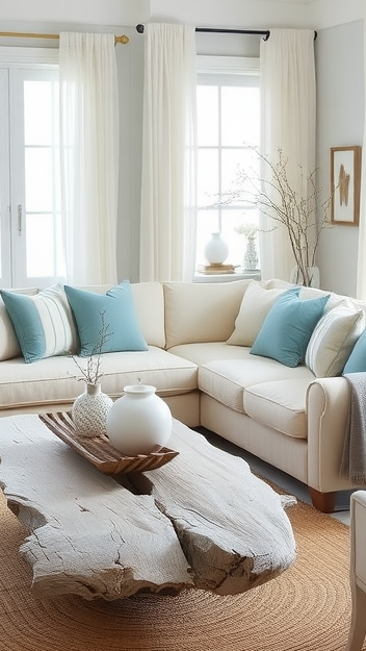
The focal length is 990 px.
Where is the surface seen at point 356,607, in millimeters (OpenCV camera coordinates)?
(499, 811, 2884)

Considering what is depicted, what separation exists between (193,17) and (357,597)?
15.8 ft

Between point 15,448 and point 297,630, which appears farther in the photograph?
point 15,448

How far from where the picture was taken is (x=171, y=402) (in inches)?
214

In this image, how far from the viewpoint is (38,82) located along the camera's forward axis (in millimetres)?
6652

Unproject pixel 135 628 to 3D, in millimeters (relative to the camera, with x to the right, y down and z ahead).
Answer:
(-151, 964, 3189)

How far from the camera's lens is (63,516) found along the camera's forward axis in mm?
3131

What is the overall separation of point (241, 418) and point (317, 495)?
745 mm

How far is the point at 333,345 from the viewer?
15.5 ft

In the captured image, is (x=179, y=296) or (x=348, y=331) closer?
(x=348, y=331)

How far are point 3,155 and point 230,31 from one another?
178cm

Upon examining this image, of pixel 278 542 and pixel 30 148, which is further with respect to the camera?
pixel 30 148

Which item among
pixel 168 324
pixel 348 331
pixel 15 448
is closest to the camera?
pixel 15 448

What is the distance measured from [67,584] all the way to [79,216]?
4158 millimetres

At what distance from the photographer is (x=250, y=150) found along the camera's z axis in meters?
7.12

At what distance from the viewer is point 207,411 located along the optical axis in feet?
17.9

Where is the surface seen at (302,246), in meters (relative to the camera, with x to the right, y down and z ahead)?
(0.85, -0.56, 7.03)

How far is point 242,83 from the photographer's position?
23.2 feet

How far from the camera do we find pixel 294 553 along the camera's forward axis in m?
2.99

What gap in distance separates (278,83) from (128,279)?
1.73m

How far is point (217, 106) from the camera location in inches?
277

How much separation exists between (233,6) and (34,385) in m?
3.26

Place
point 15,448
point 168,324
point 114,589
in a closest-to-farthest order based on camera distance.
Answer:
point 114,589
point 15,448
point 168,324
